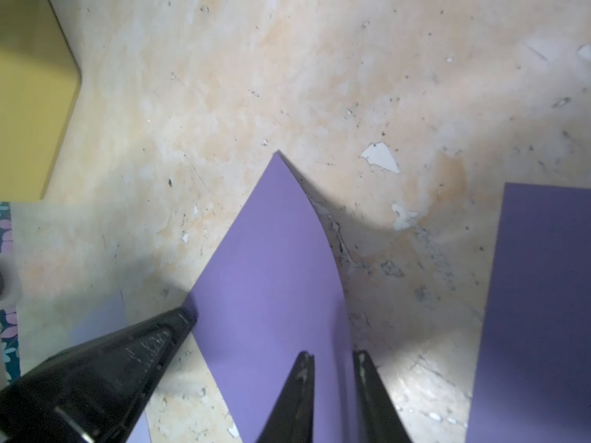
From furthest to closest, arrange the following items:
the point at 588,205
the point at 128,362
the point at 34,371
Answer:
the point at 128,362, the point at 34,371, the point at 588,205

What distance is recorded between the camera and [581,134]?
0.080 metres

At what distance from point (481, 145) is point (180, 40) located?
0.231 meters

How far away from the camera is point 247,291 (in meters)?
0.168

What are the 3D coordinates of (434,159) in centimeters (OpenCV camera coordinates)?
(6.1, -2.5, 10.8)

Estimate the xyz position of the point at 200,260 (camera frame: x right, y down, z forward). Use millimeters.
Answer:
(-69, 27, 205)

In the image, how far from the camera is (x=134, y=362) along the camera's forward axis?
0.588 feet

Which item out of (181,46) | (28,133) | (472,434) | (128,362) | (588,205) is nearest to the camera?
(588,205)

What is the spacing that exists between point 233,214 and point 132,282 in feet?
0.494

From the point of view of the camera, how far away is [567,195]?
0.269 feet

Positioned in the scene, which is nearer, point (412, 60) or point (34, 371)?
point (412, 60)

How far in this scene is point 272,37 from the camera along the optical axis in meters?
0.162

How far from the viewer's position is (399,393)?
118 millimetres

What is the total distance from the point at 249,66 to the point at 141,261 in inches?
7.38

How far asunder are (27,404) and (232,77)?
19.9 centimetres

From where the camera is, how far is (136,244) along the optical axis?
26.3 cm

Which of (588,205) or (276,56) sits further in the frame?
(276,56)

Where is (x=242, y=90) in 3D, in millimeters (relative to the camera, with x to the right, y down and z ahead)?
(-34, -81, 178)

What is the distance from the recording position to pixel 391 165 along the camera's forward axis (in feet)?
0.390

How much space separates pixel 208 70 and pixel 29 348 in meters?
0.518

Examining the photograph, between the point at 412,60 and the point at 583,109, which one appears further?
the point at 412,60

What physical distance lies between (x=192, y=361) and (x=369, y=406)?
0.183 meters

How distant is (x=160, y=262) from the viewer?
238 millimetres
